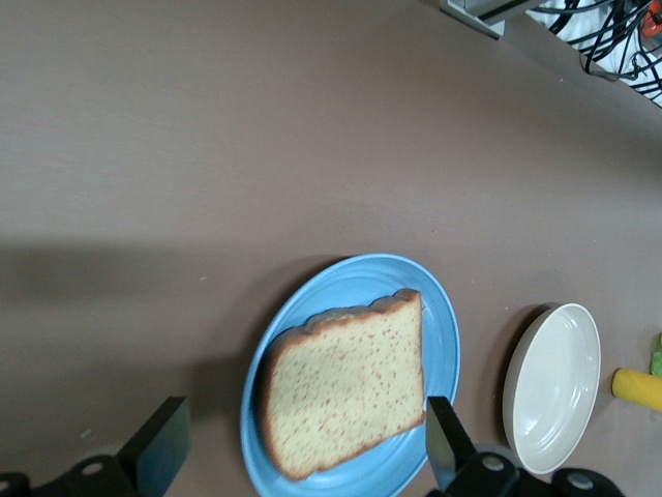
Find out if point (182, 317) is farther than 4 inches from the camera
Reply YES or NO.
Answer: YES
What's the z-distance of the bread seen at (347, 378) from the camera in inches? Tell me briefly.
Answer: That's 11.3 inches.
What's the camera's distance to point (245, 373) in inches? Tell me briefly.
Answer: 10.5 inches or so.
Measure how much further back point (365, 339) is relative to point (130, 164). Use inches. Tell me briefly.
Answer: It's 3.1 inches farther away.
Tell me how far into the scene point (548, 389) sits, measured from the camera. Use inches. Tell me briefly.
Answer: 19.5 inches, roughly.
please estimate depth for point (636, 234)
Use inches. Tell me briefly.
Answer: Maybe 24.8 inches.
